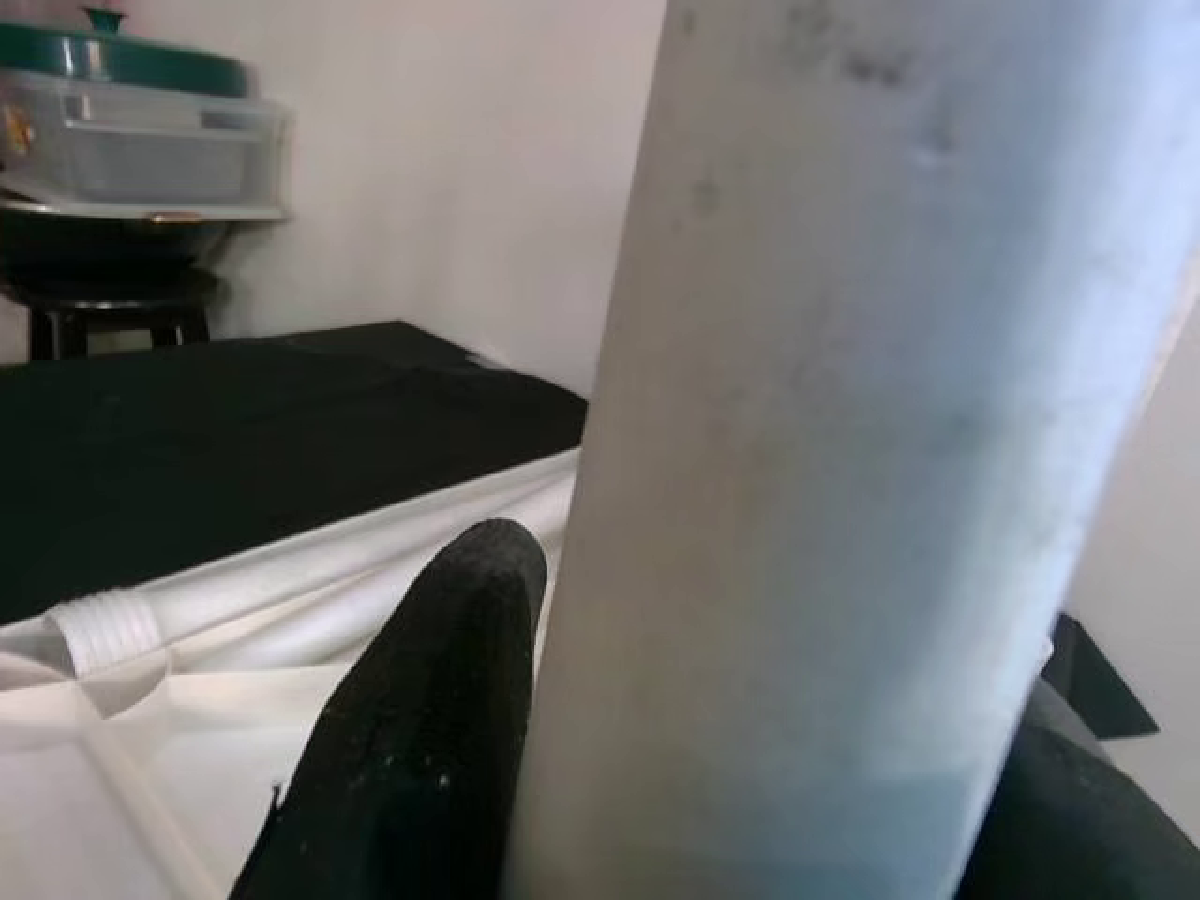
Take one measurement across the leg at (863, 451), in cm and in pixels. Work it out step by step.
Actual size ≈ 4.1 cm
Edges: (593, 400), (1100, 496)
Size in the image = sqrt((1100 - 593)^2 + (496 - 400)^2) = 516 px
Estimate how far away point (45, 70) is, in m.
0.816
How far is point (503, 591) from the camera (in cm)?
8.2
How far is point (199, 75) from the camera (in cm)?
89.6
